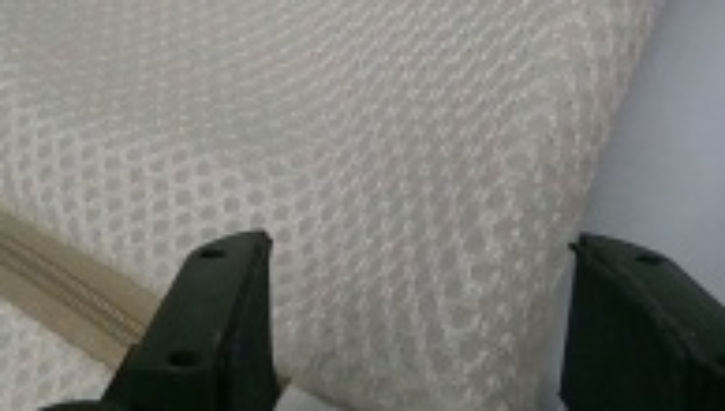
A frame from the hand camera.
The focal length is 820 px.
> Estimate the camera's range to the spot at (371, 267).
0.108 meters
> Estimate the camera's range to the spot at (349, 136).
0.133 meters
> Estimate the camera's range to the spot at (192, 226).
0.123 meters
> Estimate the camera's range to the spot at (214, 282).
0.086 meters
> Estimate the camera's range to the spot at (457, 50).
0.137 meters
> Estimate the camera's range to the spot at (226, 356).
0.073 meters
